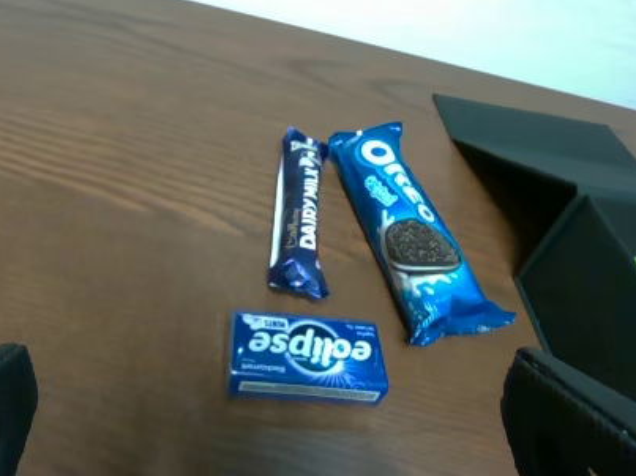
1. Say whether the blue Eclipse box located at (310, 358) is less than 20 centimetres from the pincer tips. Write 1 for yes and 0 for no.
1
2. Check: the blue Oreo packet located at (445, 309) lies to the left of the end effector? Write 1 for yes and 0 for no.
0
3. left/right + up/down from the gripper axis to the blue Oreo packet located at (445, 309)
9.6 centimetres right, then 10.2 centimetres down
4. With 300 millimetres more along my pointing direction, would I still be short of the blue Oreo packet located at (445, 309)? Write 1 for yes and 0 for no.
0
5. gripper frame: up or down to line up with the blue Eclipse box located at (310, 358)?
down
